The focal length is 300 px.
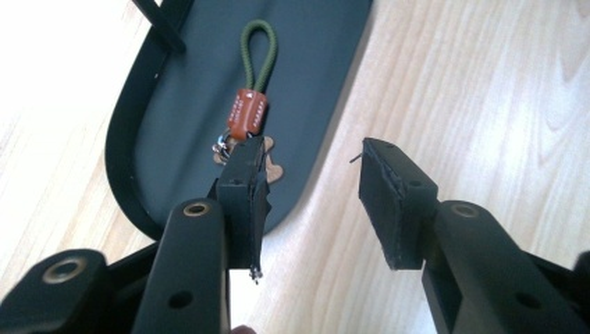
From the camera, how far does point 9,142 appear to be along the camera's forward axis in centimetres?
25.8

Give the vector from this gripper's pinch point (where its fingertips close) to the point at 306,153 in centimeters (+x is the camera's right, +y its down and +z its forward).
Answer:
(0.5, -0.6, 13.7)

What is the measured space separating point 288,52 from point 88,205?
211 millimetres

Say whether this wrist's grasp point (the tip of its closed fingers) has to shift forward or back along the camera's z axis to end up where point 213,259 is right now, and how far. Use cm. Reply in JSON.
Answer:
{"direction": "back", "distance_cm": 4.7}

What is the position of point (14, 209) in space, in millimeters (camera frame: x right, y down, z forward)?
(-235, 35, 251)

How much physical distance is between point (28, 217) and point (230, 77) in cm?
20.5

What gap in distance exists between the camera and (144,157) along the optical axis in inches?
9.90

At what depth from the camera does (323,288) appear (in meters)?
0.233

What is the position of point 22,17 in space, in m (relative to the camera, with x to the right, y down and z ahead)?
(-0.245, -0.135, 0.271)

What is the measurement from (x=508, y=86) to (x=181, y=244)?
0.917 ft

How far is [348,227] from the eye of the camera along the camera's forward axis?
0.237 meters

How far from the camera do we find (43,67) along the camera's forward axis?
265 millimetres

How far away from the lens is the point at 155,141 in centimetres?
25.3

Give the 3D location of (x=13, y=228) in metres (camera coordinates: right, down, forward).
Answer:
(-0.234, 0.051, 0.249)

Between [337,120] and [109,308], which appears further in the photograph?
[337,120]

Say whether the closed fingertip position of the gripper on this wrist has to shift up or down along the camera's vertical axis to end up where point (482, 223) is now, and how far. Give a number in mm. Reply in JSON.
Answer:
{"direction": "down", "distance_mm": 18}

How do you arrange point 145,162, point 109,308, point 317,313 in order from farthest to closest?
point 145,162 → point 317,313 → point 109,308

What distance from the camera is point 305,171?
0.242 metres

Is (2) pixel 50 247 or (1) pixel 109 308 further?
(2) pixel 50 247

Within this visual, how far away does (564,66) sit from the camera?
0.244 metres

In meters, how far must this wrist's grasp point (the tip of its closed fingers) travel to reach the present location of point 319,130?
0.142

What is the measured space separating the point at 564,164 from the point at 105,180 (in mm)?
370

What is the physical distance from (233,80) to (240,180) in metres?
0.196

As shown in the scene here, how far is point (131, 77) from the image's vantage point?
22.9 cm

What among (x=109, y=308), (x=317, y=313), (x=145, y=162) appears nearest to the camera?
(x=109, y=308)

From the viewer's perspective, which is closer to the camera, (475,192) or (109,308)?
(109,308)

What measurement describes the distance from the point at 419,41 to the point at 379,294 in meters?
0.208
